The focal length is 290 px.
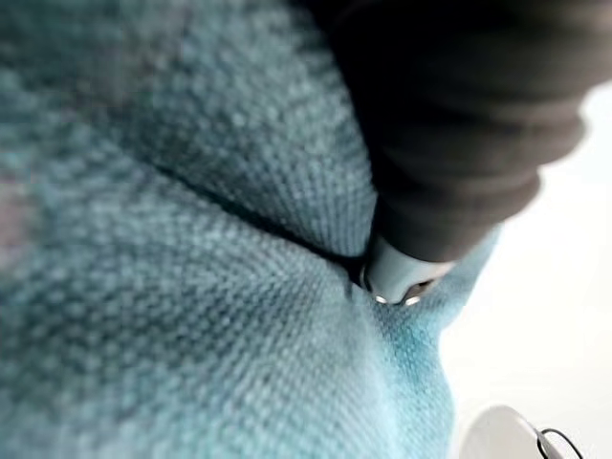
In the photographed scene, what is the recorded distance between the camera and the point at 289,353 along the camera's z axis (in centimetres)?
6.2

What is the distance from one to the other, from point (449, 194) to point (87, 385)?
0.238 feet

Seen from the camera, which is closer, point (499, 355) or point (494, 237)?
point (494, 237)

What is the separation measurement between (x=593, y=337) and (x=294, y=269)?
74.4 cm

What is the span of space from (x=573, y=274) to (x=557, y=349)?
0.488ft

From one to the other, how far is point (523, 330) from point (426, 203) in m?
0.650

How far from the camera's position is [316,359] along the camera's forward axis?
67 mm

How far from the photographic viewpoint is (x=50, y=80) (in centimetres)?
4.2

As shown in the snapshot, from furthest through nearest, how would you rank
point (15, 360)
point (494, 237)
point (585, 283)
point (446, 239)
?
1. point (585, 283)
2. point (494, 237)
3. point (446, 239)
4. point (15, 360)

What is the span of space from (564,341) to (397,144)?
711 mm

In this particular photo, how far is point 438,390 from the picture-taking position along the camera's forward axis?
0.325 feet

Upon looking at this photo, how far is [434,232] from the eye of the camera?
0.068 m

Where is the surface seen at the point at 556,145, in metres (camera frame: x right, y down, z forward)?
(0.046, -0.018, 0.055)

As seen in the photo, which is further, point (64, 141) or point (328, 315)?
point (328, 315)

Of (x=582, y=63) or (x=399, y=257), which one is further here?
(x=399, y=257)

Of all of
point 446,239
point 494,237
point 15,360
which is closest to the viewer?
point 15,360

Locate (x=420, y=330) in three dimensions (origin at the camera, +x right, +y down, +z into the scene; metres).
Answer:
(0.037, 0.032, 0.100)

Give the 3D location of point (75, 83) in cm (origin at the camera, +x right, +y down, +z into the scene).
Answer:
(-3.6, -2.3, 4.4)

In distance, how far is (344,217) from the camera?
6.9 cm

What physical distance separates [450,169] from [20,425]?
0.258 feet

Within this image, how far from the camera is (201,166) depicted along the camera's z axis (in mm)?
54

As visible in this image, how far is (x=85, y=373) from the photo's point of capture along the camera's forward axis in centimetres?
4.2

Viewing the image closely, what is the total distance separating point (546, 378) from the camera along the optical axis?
1.835 ft
